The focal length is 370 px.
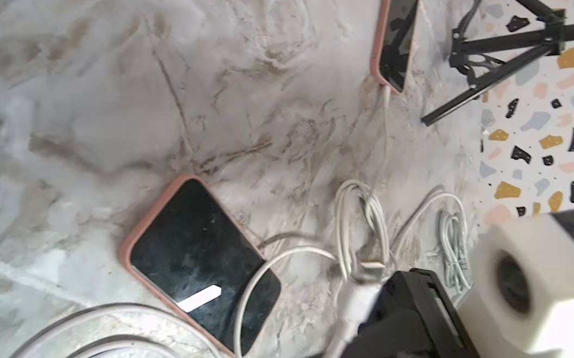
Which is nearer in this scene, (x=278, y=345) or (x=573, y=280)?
(x=573, y=280)

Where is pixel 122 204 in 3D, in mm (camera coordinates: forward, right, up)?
(233, -104, -15)

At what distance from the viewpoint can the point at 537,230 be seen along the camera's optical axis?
117 mm

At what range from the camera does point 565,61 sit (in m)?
0.742

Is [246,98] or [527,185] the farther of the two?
[527,185]

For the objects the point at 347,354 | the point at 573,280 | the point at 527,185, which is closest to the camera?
the point at 573,280

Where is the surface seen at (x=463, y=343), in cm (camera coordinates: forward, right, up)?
(16.8, 8.0, -7.0)

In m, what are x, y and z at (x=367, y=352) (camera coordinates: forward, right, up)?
(0.155, 0.033, -0.068)

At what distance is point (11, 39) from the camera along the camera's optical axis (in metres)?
0.184

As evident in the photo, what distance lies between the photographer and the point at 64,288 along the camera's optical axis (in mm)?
212

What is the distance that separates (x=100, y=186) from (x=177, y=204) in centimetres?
4.8

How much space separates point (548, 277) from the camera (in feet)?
0.349

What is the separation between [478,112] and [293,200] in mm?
617

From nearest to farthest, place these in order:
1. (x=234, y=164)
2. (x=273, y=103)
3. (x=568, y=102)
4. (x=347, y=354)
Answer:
(x=347, y=354)
(x=234, y=164)
(x=273, y=103)
(x=568, y=102)

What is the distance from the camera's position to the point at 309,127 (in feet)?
1.189

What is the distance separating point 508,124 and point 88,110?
2.879 ft

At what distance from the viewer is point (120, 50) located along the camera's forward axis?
0.223 m

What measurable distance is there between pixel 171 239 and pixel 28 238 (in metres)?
0.079

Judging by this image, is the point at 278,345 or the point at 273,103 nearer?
the point at 273,103

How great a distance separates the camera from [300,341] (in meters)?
0.381

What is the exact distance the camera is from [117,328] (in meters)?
0.237

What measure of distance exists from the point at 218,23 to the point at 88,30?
9.4 centimetres

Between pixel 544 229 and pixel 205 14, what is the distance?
24.1cm
